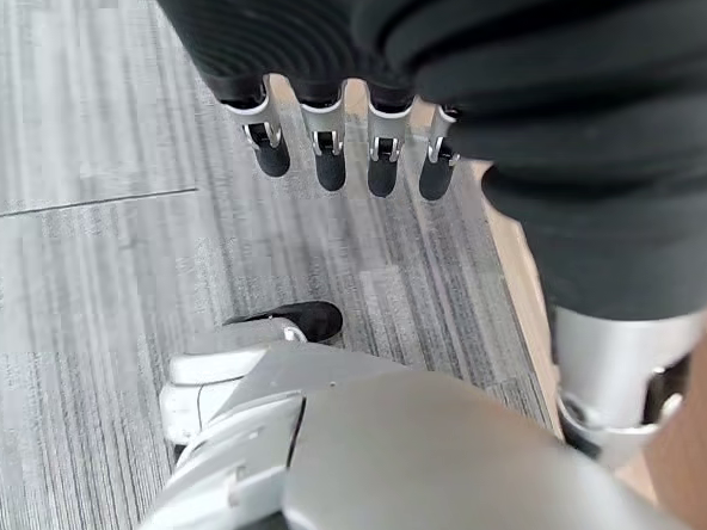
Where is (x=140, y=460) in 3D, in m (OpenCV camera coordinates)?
(-0.298, 0.274, 0.518)

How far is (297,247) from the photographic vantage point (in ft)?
2.042

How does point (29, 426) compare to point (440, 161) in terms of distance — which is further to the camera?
point (29, 426)

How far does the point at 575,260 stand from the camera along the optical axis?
62 millimetres

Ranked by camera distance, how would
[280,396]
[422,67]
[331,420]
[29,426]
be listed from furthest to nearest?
[29,426] → [280,396] → [331,420] → [422,67]

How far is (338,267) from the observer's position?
62.9cm

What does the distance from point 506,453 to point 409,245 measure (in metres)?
0.591

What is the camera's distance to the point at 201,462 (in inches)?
4.15

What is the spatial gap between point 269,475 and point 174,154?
632 mm

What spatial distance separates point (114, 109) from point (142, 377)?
16.78 inches

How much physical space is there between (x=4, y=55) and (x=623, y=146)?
0.864 meters

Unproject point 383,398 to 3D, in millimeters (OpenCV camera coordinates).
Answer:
(9, 40, 110)

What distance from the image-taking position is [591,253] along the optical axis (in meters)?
0.060

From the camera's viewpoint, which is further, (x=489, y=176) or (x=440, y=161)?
(x=440, y=161)

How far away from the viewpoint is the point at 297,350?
0.170m

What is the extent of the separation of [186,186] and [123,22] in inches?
12.20

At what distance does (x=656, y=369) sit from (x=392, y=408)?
0.203 feet

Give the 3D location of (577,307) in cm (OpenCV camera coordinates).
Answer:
(4.1, 0.8, 6.8)

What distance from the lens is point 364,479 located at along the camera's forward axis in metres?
0.083

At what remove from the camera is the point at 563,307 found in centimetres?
7.0

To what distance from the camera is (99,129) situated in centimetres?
60.1

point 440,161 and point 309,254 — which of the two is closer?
point 440,161

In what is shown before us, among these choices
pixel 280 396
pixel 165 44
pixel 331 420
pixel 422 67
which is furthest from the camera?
pixel 165 44
